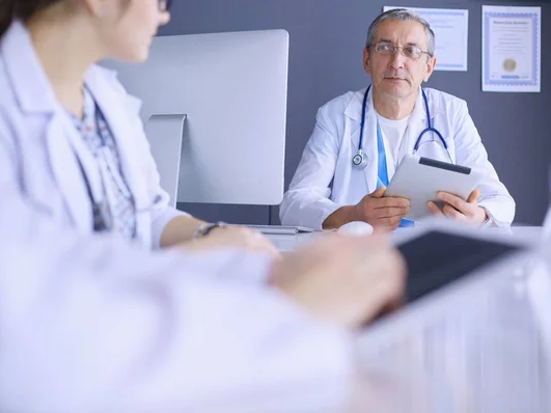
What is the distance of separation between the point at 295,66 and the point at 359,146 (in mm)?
823

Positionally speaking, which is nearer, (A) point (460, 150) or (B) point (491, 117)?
(A) point (460, 150)

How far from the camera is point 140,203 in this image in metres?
1.06

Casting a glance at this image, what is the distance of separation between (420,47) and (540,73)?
1065mm

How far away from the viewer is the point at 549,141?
3.23 m

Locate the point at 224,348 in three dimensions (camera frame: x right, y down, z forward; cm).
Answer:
(-3, 9, 40)

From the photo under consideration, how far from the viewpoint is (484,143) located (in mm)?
3201

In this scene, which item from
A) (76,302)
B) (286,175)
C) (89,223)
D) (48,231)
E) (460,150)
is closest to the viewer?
(76,302)

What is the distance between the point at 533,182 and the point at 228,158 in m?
2.25

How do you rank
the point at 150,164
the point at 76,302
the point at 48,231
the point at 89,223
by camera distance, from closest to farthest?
1. the point at 76,302
2. the point at 48,231
3. the point at 89,223
4. the point at 150,164

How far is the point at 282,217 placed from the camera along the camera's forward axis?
2.22 m

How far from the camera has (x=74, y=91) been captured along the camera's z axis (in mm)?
993

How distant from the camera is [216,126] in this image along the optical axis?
1488 mm

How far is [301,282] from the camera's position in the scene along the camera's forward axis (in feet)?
1.67

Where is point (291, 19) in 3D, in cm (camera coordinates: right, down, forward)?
(8, -91, 311)

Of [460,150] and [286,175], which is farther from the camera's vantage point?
[286,175]

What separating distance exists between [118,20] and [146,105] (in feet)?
2.03

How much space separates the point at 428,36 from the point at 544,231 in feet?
5.95

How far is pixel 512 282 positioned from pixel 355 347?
0.59 ft

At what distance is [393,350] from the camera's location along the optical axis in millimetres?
469

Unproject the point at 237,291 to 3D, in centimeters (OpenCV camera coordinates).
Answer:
(-3, 6, 45)

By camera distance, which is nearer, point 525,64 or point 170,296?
point 170,296

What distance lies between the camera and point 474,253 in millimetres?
575
